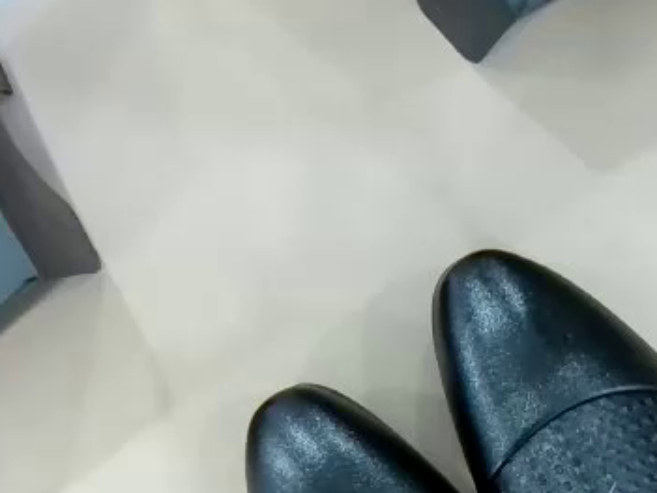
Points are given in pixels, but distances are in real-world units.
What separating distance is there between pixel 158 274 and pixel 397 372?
10.8 cm

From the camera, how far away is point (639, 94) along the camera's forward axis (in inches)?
10.23

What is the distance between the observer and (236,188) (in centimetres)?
28.3

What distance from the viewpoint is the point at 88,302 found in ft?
0.933

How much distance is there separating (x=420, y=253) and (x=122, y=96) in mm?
159

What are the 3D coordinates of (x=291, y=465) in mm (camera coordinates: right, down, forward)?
(-13, 70, 211)

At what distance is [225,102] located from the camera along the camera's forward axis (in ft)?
0.968

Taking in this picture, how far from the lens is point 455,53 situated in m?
0.280

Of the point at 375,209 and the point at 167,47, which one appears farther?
the point at 167,47

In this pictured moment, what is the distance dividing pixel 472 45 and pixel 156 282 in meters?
0.162

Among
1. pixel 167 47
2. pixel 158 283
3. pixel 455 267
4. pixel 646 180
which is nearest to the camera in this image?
pixel 455 267

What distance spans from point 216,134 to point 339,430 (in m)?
0.144

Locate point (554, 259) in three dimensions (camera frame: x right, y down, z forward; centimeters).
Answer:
(8.6, 0.4, 25.0)

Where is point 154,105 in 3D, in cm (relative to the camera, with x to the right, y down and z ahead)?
(-8.0, -6.5, 30.3)

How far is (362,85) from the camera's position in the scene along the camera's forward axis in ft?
0.932

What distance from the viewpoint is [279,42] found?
11.74 inches

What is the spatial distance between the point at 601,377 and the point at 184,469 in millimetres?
163

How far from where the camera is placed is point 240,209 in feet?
0.920

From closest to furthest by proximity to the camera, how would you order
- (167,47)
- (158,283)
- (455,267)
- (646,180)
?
(455,267) → (646,180) → (158,283) → (167,47)

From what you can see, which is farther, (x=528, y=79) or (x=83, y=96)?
(x=83, y=96)

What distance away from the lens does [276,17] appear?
0.991 ft

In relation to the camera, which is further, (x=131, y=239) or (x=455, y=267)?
(x=131, y=239)

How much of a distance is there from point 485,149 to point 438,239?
0.138 feet
